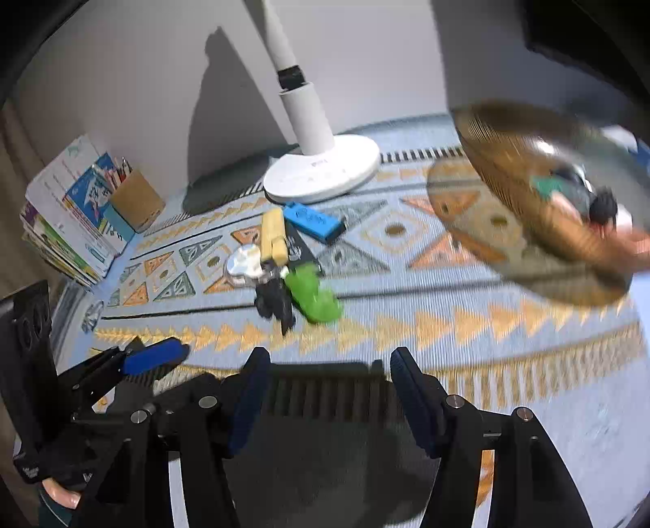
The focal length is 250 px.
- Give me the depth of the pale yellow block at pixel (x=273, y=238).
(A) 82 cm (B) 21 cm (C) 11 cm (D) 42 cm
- (B)
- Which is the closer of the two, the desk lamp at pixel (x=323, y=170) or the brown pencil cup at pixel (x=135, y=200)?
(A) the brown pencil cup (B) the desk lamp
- (B)
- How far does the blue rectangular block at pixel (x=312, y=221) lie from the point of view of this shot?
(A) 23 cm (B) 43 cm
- (A)
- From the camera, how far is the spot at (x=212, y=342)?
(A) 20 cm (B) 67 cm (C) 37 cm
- (A)
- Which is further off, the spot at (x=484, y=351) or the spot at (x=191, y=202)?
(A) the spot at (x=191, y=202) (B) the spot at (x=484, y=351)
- (A)
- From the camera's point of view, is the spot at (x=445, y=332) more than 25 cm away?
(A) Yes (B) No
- (B)
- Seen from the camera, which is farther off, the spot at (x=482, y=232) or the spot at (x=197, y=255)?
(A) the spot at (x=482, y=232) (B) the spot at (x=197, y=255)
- (B)
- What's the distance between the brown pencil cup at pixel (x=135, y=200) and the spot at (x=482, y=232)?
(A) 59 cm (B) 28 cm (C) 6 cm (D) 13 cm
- (A)
